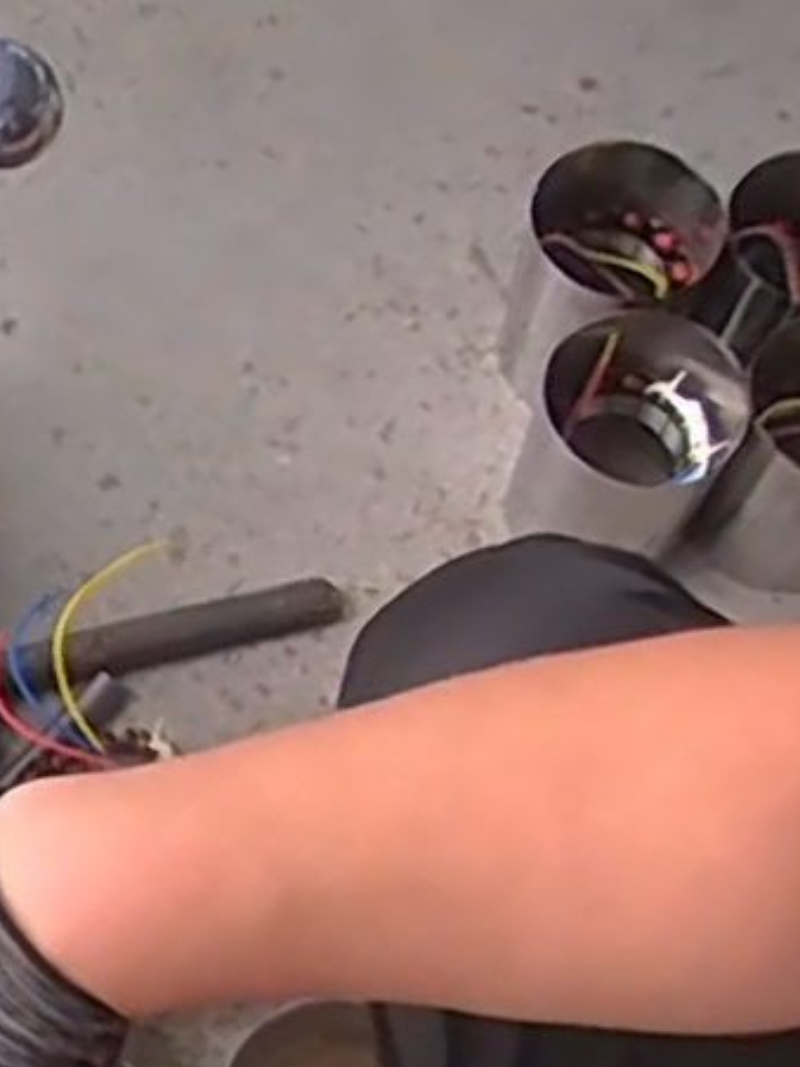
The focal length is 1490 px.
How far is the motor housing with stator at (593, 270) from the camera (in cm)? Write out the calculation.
Endpoints: (499, 357), (722, 203)
True size ≈ 18.3 cm
Size in pixels = √((722 - 499)² + (357 - 203)²) = 271 px
Depth = focal length × true size / size in pixels = 1490 × 18.3 / 271 = 100.6 cm
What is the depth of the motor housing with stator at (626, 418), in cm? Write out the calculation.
Endpoints: (672, 312), (599, 544)
True size ≈ 15.8 cm
Size in pixels = √((672 - 599)² + (544 - 312)²) = 243 px
Depth = focal length × true size / size in pixels = 1490 × 15.8 / 243 = 96.9 cm
